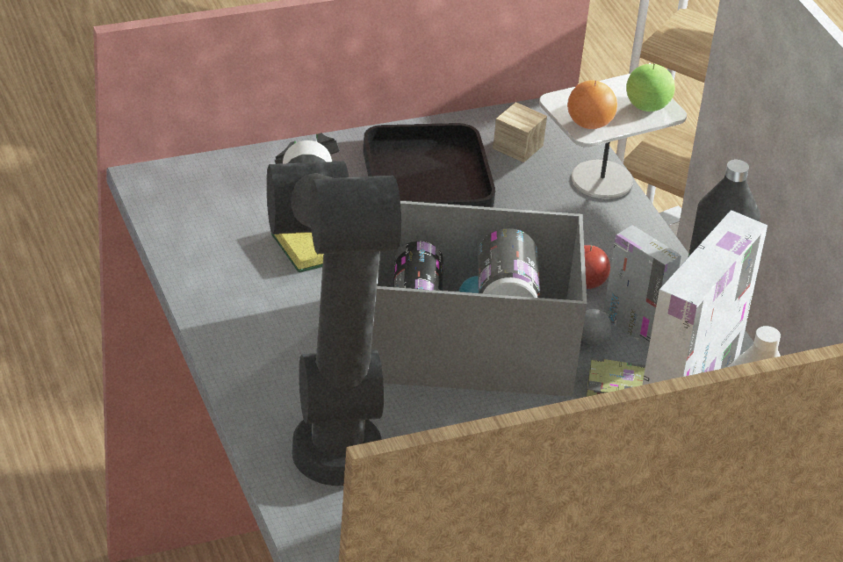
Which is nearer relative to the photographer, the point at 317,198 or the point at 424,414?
the point at 317,198

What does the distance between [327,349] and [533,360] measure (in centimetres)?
37.3

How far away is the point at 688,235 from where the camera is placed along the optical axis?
13.042 feet

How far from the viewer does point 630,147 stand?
16.760 feet

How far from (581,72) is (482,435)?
2994mm

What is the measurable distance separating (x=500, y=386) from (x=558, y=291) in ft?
0.697

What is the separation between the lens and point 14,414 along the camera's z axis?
168.09 inches

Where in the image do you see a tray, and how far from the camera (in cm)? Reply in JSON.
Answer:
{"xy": [432, 162], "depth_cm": 349.8}

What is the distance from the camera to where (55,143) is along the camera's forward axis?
496.0 cm

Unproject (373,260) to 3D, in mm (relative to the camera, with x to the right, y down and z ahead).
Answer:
(-59, -25, 2706)

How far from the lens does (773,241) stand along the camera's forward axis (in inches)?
144.66

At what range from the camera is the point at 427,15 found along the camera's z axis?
11.396 feet

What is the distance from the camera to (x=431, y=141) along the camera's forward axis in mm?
3542

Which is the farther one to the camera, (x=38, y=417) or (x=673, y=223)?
(x=673, y=223)

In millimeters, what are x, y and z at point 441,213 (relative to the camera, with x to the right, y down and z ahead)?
(28, -96, 3144)

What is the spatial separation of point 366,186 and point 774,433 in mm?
569

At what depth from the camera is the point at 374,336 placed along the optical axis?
3.036 meters

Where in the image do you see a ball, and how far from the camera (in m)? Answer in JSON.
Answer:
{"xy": [595, 327], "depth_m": 3.151}

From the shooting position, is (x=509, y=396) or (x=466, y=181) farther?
(x=466, y=181)
